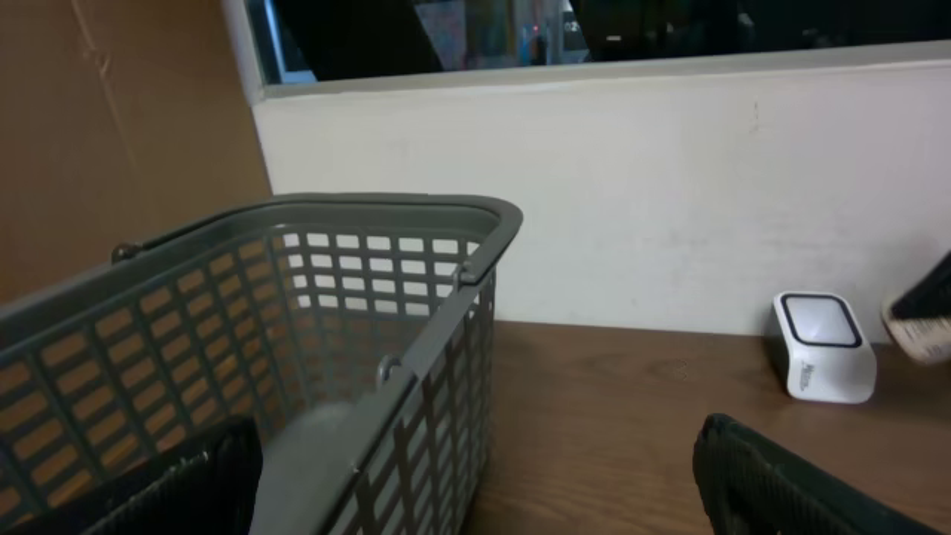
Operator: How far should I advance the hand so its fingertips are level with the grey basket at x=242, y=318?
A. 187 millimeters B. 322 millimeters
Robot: B
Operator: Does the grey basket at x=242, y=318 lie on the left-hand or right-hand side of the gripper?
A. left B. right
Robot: A
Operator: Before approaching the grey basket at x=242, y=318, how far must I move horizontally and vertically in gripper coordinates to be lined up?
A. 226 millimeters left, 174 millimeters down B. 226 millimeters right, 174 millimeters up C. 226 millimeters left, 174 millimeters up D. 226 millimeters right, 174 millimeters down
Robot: A
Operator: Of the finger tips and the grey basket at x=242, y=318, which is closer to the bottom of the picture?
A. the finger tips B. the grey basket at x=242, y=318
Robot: A
